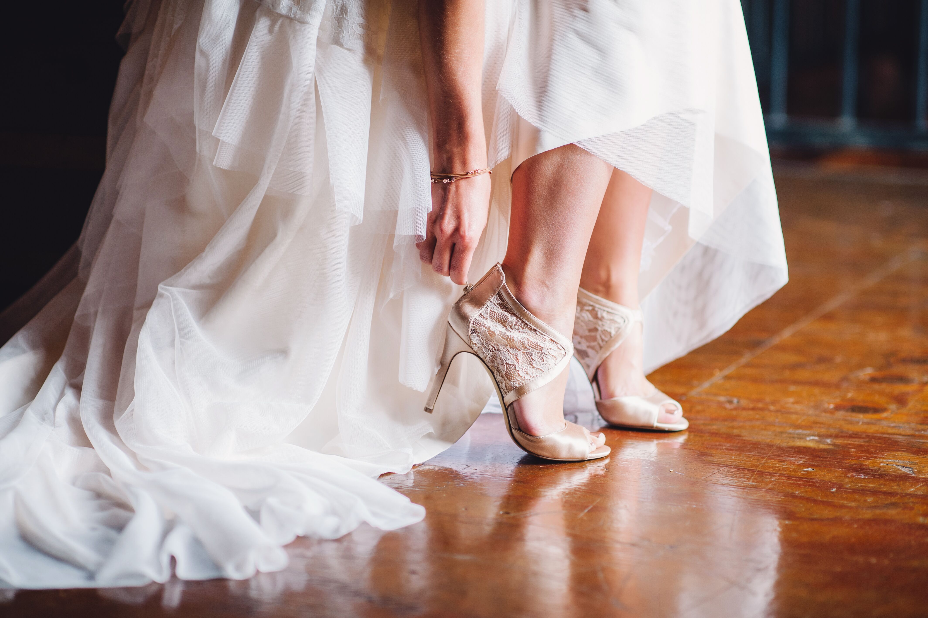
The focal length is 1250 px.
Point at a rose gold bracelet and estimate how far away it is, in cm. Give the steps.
Location: (458, 176)
Edge pixels: (432, 178), (492, 171)
Apparent size = sqrt((492 - 432)^2 + (178 - 171)^2) = 60 px
Real size ≈ 6.7 cm
Distance from the camera = focal length * real size / apparent size = 1250 * 6.7 / 60 = 139.6 cm
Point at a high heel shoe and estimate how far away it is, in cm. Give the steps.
Location: (512, 361)
Edge pixels: (466, 286), (575, 459)
Apparent size = sqrt((575 - 466)^2 + (459 - 286)^2) = 204 px
Real size ≈ 22.9 cm
Distance from the camera = focal length * real size / apparent size = 1250 * 22.9 / 204 = 140.3 cm
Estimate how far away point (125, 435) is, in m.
1.30
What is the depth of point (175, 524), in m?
1.19
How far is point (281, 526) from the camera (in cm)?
120.0
